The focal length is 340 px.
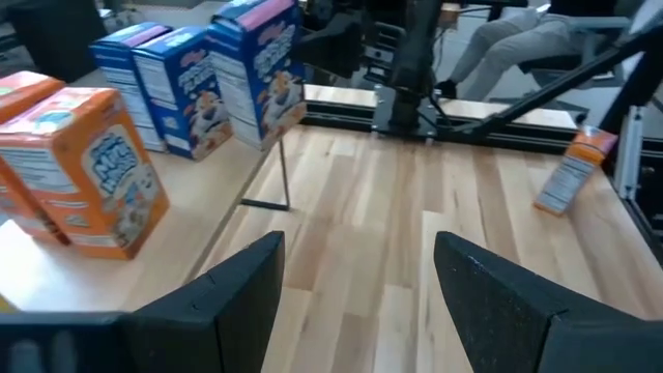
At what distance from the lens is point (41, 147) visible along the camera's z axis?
0.20 meters

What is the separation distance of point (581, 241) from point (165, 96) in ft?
1.88

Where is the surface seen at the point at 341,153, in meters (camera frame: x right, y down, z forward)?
(0.014, -0.068, 0.642)

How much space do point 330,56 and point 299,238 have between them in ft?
0.86

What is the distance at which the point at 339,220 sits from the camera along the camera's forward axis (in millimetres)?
514

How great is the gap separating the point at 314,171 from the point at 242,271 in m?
0.53

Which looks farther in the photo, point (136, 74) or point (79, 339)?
point (136, 74)

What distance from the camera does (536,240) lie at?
484 mm

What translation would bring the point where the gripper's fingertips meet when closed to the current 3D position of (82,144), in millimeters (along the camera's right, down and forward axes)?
(-177, -49, 111)

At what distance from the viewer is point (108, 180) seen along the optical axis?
0.25m

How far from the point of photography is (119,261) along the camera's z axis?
0.28m

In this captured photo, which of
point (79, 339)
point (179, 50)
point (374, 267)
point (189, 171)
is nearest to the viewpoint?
point (79, 339)

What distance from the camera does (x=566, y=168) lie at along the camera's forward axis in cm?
47.3

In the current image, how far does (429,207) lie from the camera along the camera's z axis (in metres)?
0.53

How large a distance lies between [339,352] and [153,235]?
0.23 metres

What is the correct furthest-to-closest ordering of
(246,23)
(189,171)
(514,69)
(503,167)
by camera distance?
(514,69), (503,167), (189,171), (246,23)

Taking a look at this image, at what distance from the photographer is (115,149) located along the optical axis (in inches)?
9.90

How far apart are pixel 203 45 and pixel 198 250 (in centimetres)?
20.2

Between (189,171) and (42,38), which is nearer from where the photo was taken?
(189,171)

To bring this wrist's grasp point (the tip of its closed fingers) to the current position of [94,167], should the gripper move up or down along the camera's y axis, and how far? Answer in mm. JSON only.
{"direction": "up", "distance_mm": 34}

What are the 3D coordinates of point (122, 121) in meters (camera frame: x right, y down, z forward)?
(-0.163, -0.052, 0.257)

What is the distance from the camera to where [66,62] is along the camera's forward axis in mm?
2728

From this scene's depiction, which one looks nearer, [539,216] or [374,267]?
[374,267]

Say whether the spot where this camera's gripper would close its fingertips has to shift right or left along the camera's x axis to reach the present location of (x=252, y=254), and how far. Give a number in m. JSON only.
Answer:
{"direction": "left", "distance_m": 0.031}

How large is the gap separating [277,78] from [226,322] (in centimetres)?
26.5

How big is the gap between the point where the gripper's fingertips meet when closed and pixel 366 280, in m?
0.34

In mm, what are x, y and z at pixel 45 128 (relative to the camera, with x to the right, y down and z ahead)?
(-177, -37, 204)
